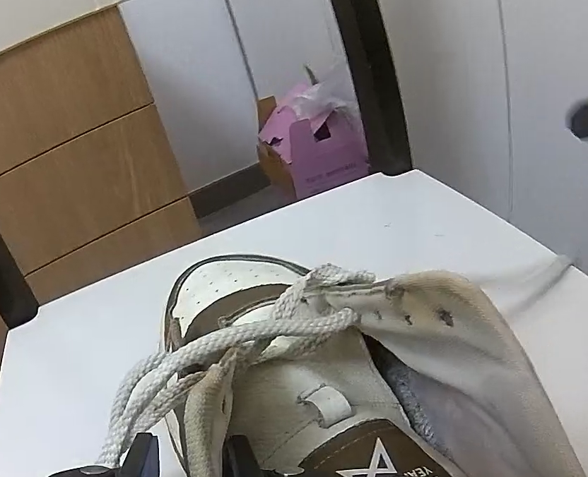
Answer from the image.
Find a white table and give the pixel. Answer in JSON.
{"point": [410, 216]}

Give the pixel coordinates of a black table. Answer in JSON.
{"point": null}

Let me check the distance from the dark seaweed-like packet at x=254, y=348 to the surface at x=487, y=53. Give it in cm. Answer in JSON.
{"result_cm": null}

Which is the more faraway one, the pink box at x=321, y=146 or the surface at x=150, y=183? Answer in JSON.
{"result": "pink box at x=321, y=146"}

